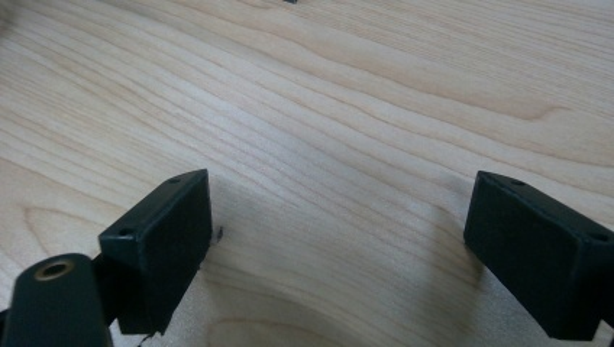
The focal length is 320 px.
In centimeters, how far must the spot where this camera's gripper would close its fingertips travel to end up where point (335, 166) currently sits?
0.9

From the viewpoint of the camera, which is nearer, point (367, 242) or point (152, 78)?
point (367, 242)

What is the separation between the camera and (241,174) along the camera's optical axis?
112 millimetres

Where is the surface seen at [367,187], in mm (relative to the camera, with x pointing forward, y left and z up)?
(109, -21, -5)

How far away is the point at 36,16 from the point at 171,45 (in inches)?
2.89

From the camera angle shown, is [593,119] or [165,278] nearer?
[165,278]

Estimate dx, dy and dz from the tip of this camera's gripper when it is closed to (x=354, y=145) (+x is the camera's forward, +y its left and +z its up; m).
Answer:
(0.005, -0.009, 0.017)

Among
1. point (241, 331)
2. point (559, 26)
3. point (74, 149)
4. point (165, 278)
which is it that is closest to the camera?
point (165, 278)

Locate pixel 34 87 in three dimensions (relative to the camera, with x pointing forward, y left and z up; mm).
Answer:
(132, 115, 36)

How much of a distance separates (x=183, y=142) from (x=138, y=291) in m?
0.068

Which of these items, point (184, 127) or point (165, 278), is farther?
point (184, 127)

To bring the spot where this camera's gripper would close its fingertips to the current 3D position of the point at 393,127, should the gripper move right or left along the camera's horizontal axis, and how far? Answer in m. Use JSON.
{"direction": "right", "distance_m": 0.024}

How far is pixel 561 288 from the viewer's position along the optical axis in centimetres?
6.2

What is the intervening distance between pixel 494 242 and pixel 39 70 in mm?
184

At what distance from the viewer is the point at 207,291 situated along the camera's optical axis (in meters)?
0.094

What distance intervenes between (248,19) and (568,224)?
14.6 centimetres

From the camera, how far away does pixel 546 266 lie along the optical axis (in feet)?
0.212

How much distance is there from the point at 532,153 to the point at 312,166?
81 mm

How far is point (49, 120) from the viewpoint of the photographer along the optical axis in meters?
0.124

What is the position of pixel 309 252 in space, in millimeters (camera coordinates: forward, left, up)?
(99, -1, -25)

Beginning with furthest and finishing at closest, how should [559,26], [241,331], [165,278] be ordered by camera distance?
[559,26], [241,331], [165,278]

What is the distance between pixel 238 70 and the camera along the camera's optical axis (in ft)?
0.443

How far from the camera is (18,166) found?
0.114 metres

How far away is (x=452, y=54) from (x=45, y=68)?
0.587ft

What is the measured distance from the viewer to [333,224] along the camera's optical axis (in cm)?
10.3

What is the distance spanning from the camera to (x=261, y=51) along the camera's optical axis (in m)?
0.141

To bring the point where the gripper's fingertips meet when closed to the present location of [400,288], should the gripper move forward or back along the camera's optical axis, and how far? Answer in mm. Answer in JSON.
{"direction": "back", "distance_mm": 18}
